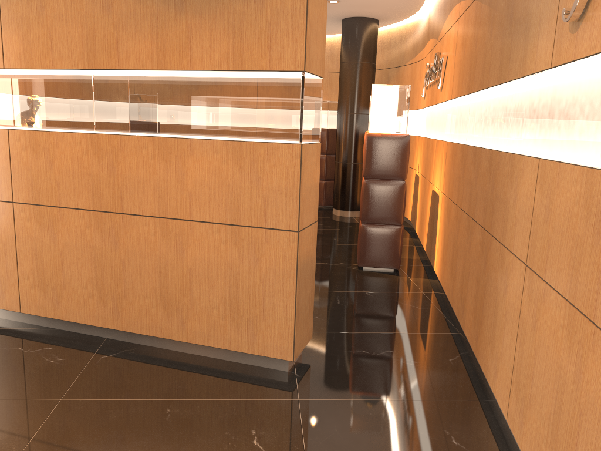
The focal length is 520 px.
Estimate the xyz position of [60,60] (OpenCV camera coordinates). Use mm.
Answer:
(-1567, -1077, 3394)

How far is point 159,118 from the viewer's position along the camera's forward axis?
3.25m

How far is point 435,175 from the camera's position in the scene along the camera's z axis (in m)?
5.82

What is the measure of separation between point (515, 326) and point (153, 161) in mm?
2323

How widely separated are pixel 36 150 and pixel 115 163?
25.3 inches

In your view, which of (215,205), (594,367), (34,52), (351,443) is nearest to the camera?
(594,367)

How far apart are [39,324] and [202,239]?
162 centimetres

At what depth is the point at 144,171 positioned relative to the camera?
11.0 feet

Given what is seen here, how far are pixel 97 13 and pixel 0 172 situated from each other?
53.8 inches

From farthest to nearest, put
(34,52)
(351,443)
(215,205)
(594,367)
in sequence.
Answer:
(34,52)
(215,205)
(351,443)
(594,367)

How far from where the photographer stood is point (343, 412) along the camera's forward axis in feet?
9.48

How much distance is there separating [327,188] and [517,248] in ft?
23.9

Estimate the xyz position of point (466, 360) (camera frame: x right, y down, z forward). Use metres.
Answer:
(1.15, 0.93, 3.61)

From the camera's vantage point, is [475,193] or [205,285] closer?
[205,285]

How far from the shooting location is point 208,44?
3065 mm

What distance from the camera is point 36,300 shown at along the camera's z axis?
150 inches

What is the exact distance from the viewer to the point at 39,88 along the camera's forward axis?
349cm

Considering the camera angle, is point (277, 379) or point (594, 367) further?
point (277, 379)

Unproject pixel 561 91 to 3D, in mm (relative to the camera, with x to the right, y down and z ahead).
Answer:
(1109, -566, 2208)

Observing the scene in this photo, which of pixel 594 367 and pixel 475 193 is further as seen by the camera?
pixel 475 193

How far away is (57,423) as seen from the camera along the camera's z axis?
2681 millimetres

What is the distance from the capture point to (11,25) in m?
3.46

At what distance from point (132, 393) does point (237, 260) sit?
98cm
